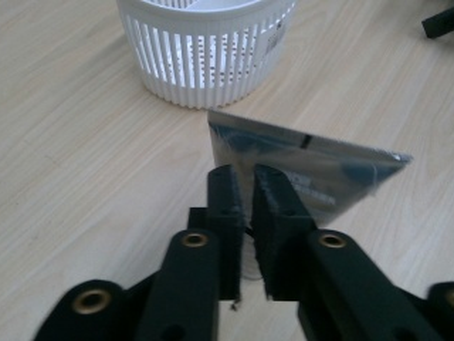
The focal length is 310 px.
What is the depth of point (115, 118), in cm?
27.3
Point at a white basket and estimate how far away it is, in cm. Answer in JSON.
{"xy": [205, 41], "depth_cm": 20.8}
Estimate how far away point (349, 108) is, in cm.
28.5
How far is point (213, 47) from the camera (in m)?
0.214
